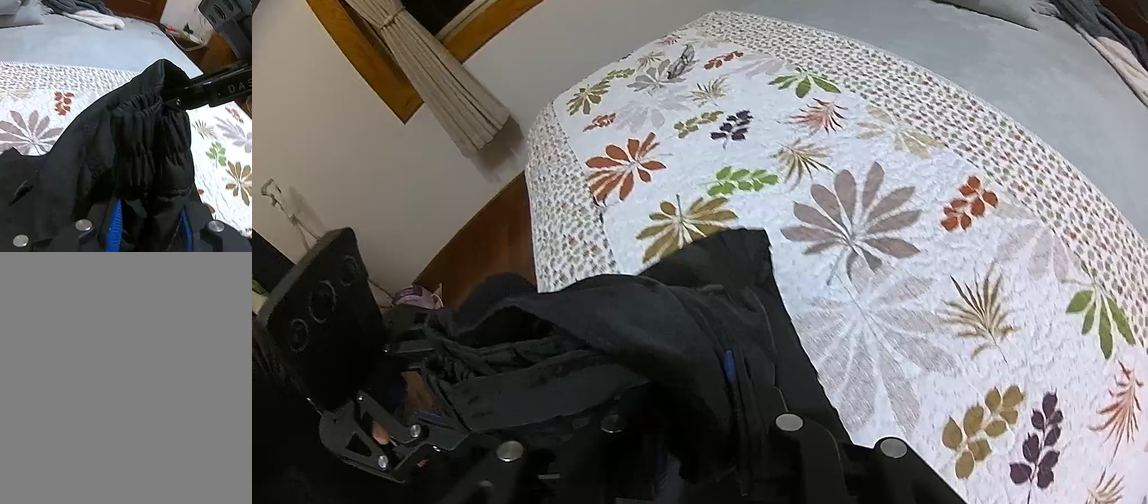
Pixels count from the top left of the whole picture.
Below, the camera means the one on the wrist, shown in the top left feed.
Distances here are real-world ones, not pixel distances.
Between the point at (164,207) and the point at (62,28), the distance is 47 inches.
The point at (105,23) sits 48 inches from the camera.
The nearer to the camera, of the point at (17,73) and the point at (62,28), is the point at (17,73).
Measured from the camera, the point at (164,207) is 4 inches away.
